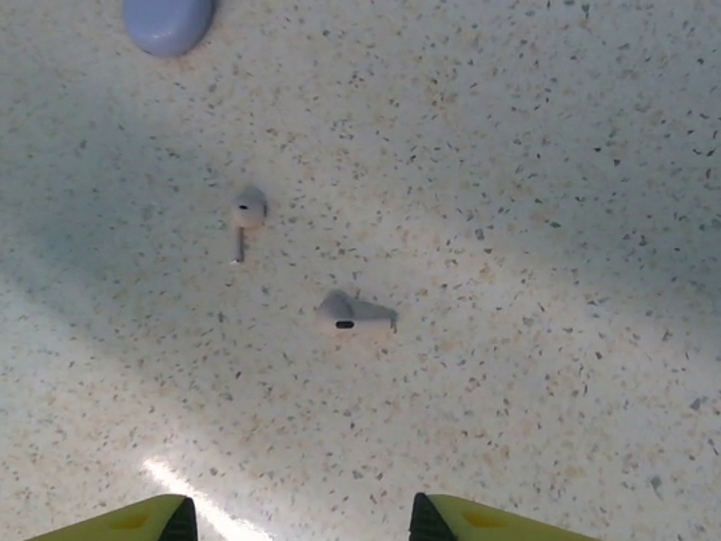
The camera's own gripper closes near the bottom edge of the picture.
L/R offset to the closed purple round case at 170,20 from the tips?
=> 2.5 inches to the left to line up with the closed purple round case at 170,20.
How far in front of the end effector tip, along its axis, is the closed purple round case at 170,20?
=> About 9.0 inches along the axis.
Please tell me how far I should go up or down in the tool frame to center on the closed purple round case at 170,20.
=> Estimate: 3.7 inches up.
